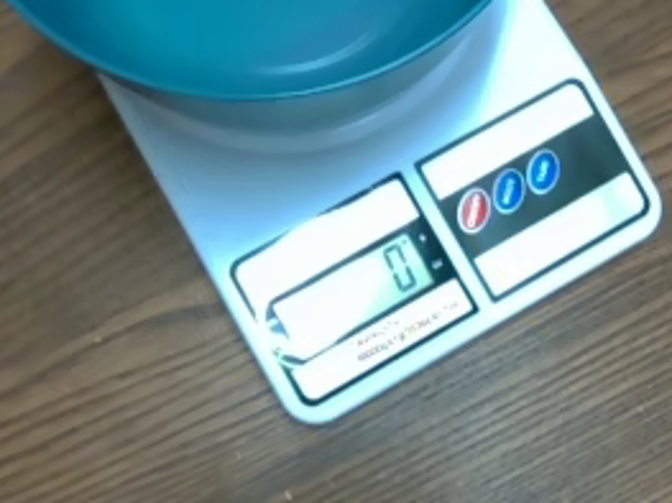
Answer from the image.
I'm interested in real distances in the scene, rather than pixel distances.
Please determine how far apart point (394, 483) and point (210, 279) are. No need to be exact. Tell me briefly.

Point (394, 483) and point (210, 279) sit about 10 cm from each other.

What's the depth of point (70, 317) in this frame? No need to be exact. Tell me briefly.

Point (70, 317) has a depth from the camera of 30 cm.

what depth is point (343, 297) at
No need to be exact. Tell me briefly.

The distance between the lens and point (343, 297) is 28 cm.

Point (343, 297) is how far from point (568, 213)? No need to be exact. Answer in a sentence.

The real-world distance between point (568, 213) and point (343, 297) is approximately 8 cm.

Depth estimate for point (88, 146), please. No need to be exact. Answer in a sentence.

From where the picture was taken, point (88, 146) is about 32 cm away.

